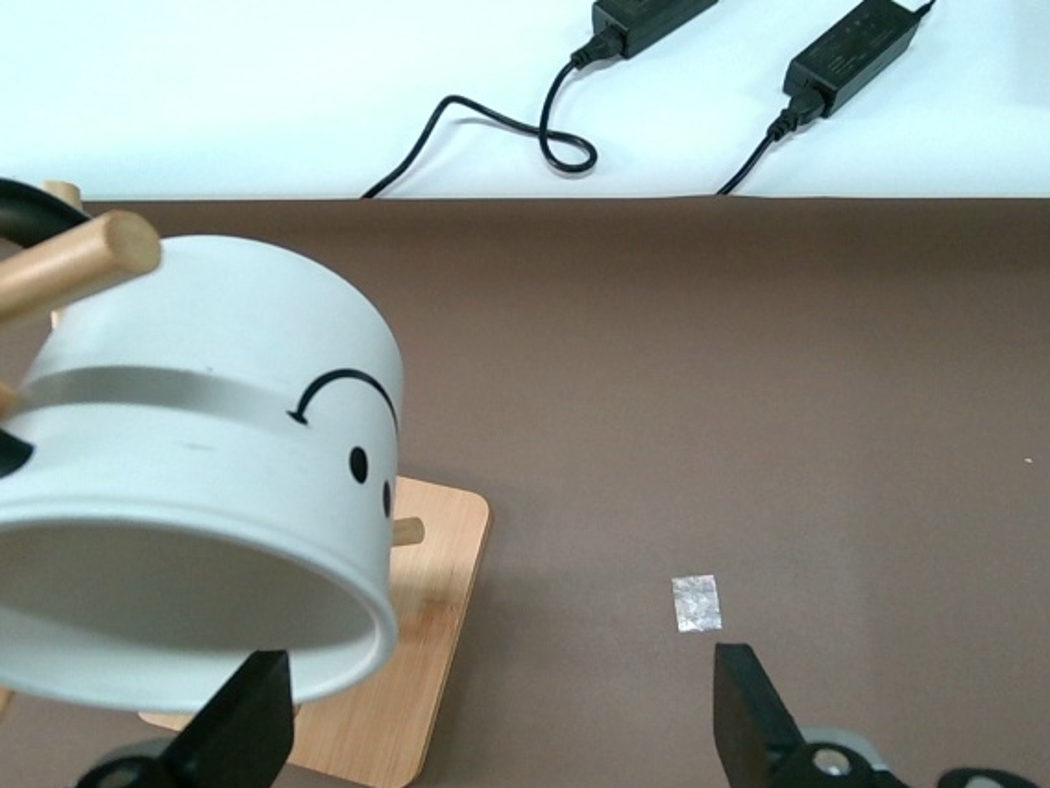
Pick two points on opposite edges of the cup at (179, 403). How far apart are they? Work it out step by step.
Physical span ≈ 11.8 cm
Opposite edges: (173, 709), (183, 237)
Span in pixels = √((183 - 173)² + (709 - 237)²) = 472 px
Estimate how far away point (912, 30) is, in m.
0.54
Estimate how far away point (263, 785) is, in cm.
13.5
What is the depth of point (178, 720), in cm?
37.9
